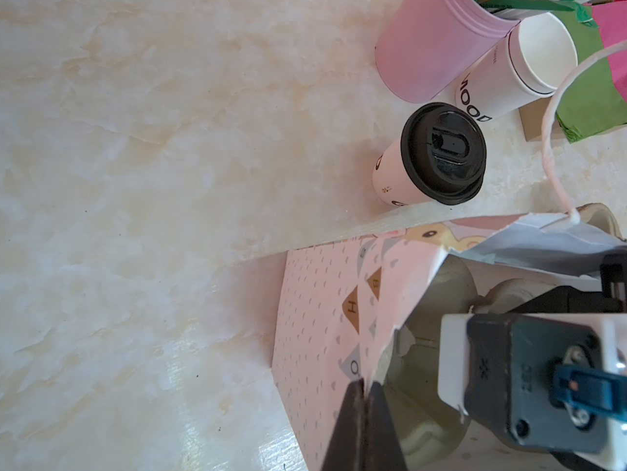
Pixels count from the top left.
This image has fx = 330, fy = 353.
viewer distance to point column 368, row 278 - 129 mm
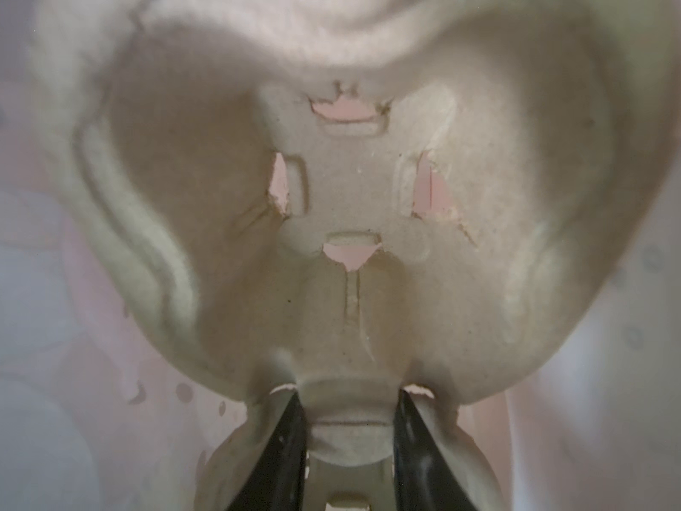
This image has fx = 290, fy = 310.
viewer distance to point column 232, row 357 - 93 mm
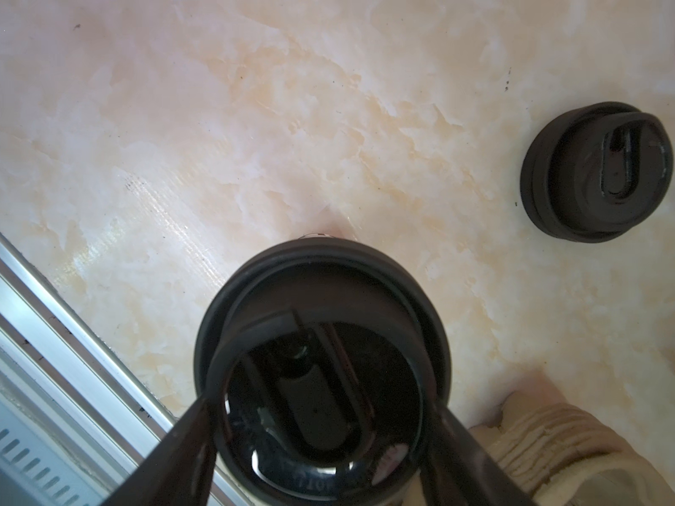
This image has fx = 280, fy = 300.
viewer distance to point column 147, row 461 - 63 mm
